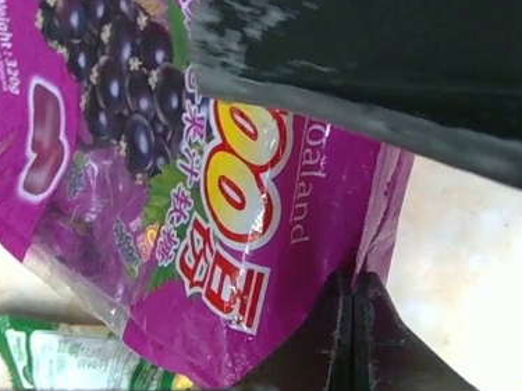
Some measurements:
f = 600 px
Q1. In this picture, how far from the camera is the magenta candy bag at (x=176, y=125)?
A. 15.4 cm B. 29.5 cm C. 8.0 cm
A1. A

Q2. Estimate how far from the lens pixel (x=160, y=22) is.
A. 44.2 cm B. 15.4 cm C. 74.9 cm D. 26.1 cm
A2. B

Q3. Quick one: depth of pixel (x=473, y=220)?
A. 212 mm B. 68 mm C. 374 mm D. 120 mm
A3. A

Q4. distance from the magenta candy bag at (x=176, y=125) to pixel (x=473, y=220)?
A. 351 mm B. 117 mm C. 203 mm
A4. B

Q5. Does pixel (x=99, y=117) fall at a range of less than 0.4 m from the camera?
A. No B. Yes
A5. B

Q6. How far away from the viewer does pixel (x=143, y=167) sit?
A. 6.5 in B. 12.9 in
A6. A

